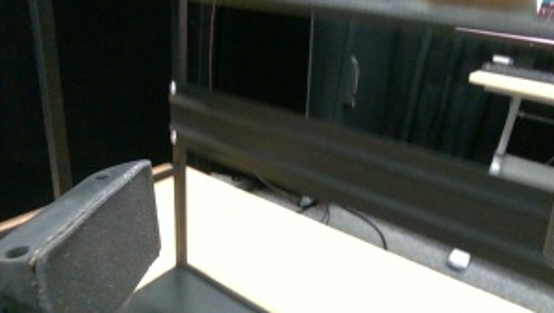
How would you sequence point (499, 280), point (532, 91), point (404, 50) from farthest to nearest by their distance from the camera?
1. point (404, 50)
2. point (532, 91)
3. point (499, 280)

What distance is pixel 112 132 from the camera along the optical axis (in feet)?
4.333

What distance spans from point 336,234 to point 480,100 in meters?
1.874

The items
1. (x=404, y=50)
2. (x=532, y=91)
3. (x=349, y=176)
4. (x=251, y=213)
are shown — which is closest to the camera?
(x=349, y=176)

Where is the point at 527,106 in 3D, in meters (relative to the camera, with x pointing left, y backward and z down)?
(-1.031, -1.559, -0.206)

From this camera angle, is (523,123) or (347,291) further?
(523,123)

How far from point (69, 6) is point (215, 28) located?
0.439 m

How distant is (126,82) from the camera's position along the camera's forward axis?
1.310 metres

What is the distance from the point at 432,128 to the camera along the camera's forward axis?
2.197 m

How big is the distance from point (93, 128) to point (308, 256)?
3.479ft

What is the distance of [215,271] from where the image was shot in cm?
37.1

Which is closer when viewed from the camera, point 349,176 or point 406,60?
point 349,176

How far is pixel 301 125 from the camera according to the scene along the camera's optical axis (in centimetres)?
29.1

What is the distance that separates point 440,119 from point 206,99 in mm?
2077

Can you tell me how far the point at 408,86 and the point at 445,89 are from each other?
21.5cm

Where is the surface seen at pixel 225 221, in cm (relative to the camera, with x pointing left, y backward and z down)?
(5.5, -44.4, 7.0)

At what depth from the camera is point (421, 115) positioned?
2230 mm

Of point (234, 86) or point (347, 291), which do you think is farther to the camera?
point (234, 86)

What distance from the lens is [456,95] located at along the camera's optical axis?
2.073 meters

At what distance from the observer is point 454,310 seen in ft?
1.100

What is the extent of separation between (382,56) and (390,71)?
0.183m

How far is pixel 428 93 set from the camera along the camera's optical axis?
85.95 inches

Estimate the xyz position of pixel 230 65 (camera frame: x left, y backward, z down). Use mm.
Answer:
(157, -1408, -315)
